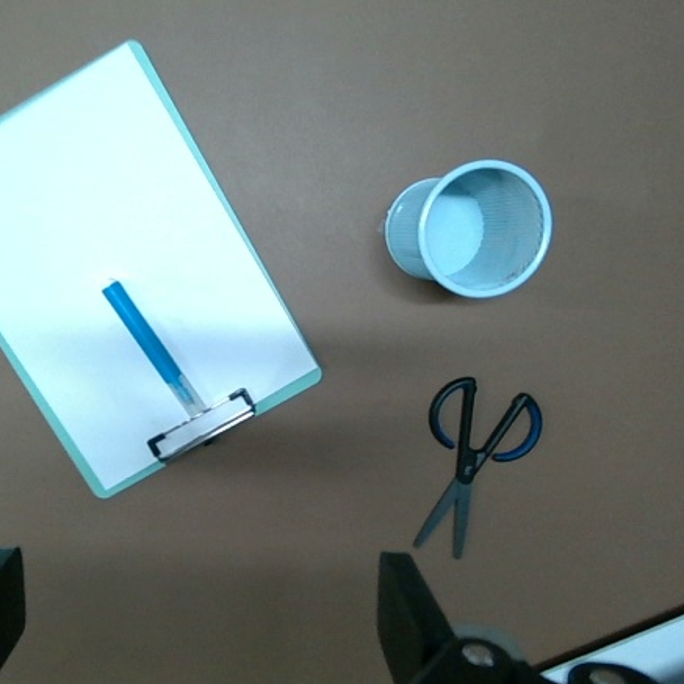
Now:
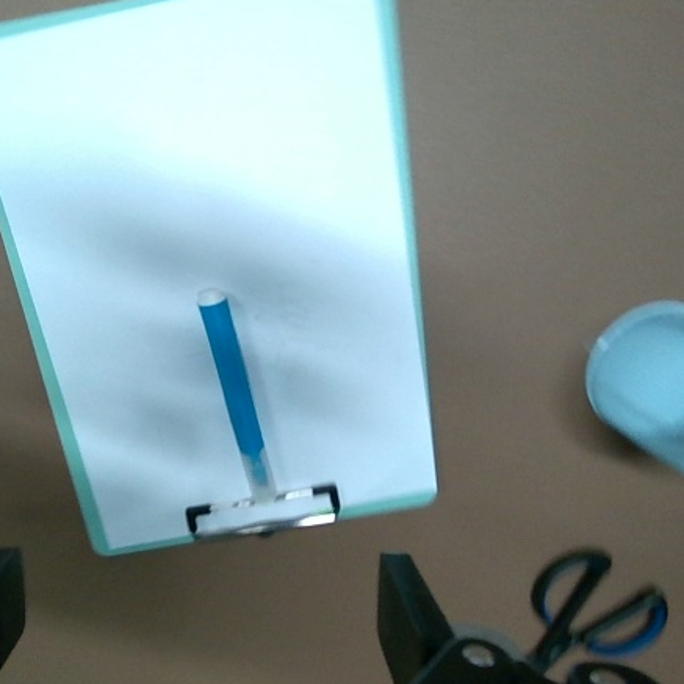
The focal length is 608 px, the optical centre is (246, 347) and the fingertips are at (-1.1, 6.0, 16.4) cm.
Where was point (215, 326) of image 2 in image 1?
[116, 301]
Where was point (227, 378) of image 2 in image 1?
[138, 334]
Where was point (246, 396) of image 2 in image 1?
[156, 343]
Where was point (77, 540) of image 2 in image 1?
[82, 492]
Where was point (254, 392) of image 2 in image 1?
[161, 339]
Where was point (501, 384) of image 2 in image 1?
[332, 278]
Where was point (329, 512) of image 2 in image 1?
[248, 409]
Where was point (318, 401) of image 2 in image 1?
[207, 333]
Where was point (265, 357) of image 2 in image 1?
[160, 313]
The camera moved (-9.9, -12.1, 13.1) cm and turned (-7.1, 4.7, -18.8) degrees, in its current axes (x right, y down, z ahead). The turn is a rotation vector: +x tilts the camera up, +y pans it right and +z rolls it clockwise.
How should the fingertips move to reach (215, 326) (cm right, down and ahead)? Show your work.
In image 1: (116, 301)
Lens distortion: small
Corrected for the turn = (116, 301) rotated by (7.1, -4.7, 18.8) degrees = (96, 174)
Disparity in y = 174 - 326 = -152 px
Pixels from centre = 174 - 347 = -173 px
Depth = (focal length * move down - pixels from centre * move ahead) / disparity = (608 * (-12.1) - (-173) * 13.1) / (-152) = (-7356.8 - (-2266.3)) / (-152) = -5090.5 / (-152) = 33.5 cm
Right of the camera = (x - centre x) * depth / focal length = (215 - 246) * 33.5 / 608 = -1.7 cm
Down from the camera = (y - centre y) * depth / focal length = (326 - 347) * 33.5 / 608 = -1.2 cm
Offset = (right, down, depth) - fingertips = (-1.7, -1.2, 33.5) - (-1.1, 6.0, 16.4) = (-0.6, -7.2, 17.1) cm
Between the fingers? no
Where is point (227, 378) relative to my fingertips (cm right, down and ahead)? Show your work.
In image 1: (138, 334)
Lens distortion: small
Corrected for the turn = (138, 334) rotated by (7.1, -4.7, 18.8) degrees = (107, 215)
Disparity in y = 215 - 378 = -163 px
Pixels from centre = 215 - 347 = -132 px
Depth = (focal length * move down - pixels from centre * move ahead) / disparity = (608 * (-12.1) - (-132) * 13.1) / (-163) = (-7356.8 - (-1729.2)) / (-163) = -5627.6 / (-163) = 34.5 cm
Right of the camera = (x - centre x) * depth / focal length = (227 - 246) * 34.5 / 608 = -1.1 cm
Down from the camera = (y - centre y) * depth / focal length = (378 - 347) * 34.5 / 608 = 1.8 cm
Offset = (right, down, depth) - fingertips = (-1.1, 1.8, 34.5) - (-1.1, 6.0, 16.4) = (0.0, -4.2, 18.1) cm
Between the fingers? no
